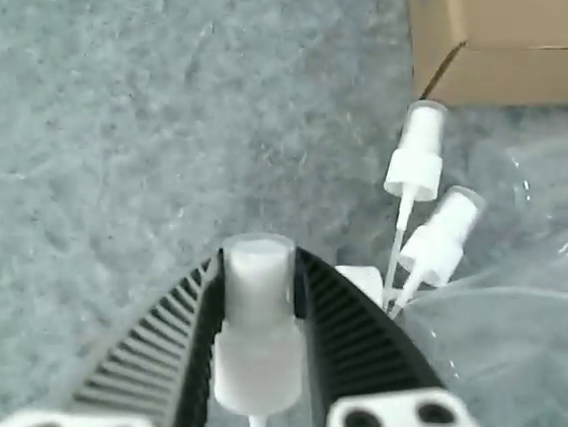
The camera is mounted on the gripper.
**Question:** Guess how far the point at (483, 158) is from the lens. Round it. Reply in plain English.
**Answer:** The distance between the lens and the point at (483, 158) is 20 centimeters.

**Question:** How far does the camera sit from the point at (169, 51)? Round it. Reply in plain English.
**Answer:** The distance between the lens and the point at (169, 51) is 22 centimeters.

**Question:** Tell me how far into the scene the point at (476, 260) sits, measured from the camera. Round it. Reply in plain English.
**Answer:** The depth of the point at (476, 260) is 19 centimeters.

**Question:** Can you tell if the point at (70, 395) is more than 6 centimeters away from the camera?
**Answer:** yep

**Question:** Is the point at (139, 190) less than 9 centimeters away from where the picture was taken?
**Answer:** nope

